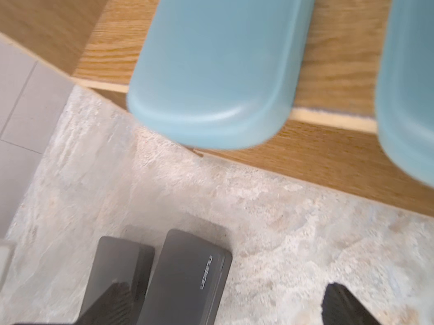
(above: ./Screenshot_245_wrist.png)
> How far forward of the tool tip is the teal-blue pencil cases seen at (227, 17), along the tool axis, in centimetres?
5.8 cm
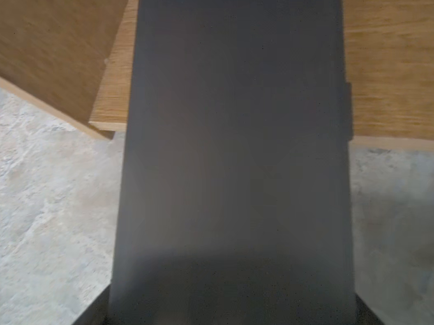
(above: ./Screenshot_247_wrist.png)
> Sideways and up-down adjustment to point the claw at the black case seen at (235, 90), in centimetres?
0.2 cm left; 6.0 cm up
